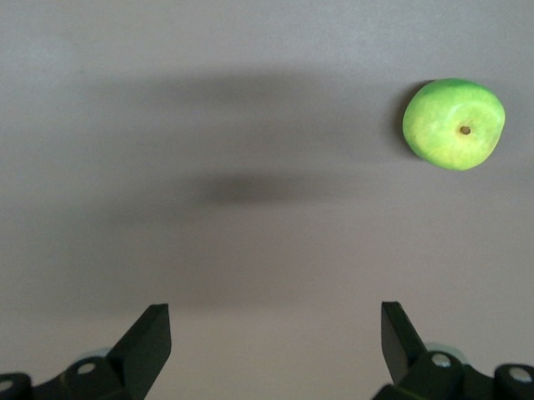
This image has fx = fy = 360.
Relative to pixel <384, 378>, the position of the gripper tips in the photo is higher.
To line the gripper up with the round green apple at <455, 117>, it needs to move 140 millimetres to the right.
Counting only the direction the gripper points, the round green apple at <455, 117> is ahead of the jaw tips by 141 millimetres.
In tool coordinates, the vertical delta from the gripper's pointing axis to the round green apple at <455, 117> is 94 millimetres up.
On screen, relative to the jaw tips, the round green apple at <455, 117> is higher.
